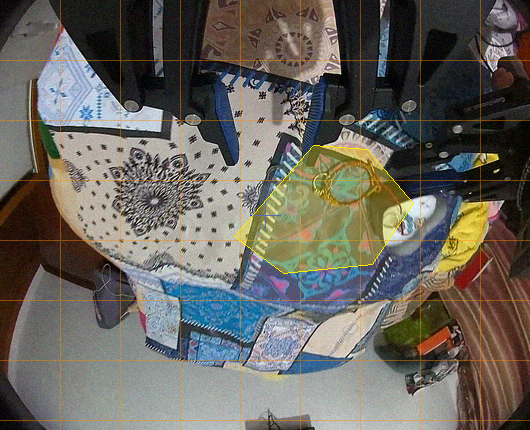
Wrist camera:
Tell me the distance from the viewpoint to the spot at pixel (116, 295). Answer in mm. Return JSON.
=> {"answer_mm": 982}
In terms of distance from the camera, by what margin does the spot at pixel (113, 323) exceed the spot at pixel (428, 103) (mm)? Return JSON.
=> {"answer_mm": 863}
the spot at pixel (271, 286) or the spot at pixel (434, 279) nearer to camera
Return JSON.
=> {"answer": "spot at pixel (271, 286)"}
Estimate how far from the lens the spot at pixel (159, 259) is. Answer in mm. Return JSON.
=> {"answer_mm": 251}
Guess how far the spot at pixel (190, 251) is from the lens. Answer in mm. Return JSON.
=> {"answer_mm": 238}
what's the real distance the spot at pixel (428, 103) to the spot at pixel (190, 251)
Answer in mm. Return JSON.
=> {"answer_mm": 307}
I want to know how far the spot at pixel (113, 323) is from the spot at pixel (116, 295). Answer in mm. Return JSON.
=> {"answer_mm": 265}
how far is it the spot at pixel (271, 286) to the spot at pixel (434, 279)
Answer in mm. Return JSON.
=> {"answer_mm": 899}
